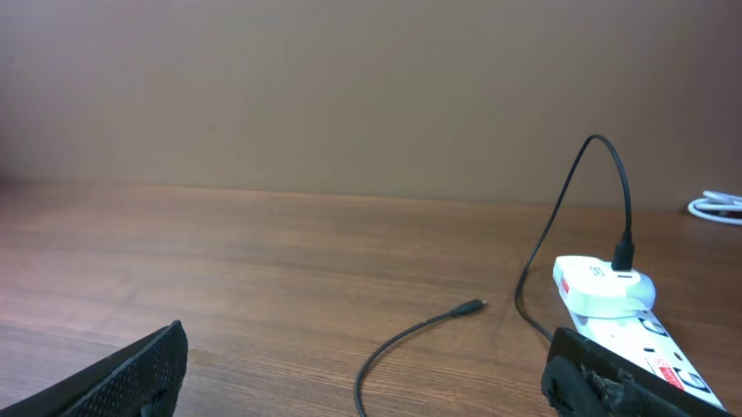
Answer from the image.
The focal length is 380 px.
Q: Quick one: lateral offset from the jaws to the white plug at (604,293)?
A: Right: 0.197 meters
Q: Looking down the gripper's axis, how far ahead of the tips is the white plug at (604,293)?
A: 0.183 meters
